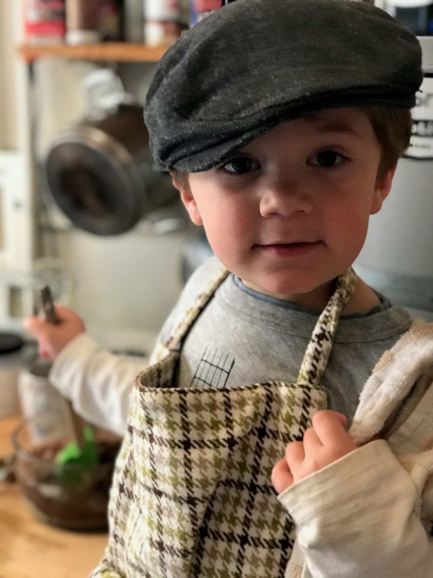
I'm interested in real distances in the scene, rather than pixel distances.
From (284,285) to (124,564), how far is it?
1.01 ft

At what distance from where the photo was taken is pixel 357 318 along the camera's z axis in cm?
52

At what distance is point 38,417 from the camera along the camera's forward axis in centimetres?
104

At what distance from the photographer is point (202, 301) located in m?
0.60

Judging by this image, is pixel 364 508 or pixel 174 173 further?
pixel 174 173

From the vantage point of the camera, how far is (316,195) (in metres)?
0.45

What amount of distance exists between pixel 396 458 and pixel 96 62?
1.08 metres

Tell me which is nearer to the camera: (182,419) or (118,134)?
(182,419)

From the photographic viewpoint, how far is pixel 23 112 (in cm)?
137

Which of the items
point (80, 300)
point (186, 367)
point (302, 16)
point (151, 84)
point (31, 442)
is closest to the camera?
point (302, 16)

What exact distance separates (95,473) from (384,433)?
0.54m

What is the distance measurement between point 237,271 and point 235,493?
18cm

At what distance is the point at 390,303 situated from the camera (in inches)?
21.7

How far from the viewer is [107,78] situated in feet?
4.05

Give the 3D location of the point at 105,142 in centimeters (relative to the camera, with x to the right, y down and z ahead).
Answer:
(-19, -25, 107)

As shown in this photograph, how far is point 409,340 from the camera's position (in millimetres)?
485

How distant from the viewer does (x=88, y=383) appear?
2.46 ft

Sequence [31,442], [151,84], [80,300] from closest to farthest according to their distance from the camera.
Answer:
[151,84]
[31,442]
[80,300]

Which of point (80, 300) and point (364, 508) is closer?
point (364, 508)

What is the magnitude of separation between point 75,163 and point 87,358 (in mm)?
480

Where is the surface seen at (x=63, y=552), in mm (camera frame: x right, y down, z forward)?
(-212, 365, 881)

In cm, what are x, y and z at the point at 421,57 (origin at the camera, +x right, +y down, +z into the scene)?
(15, -17, 47)

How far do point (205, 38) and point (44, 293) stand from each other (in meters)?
0.41
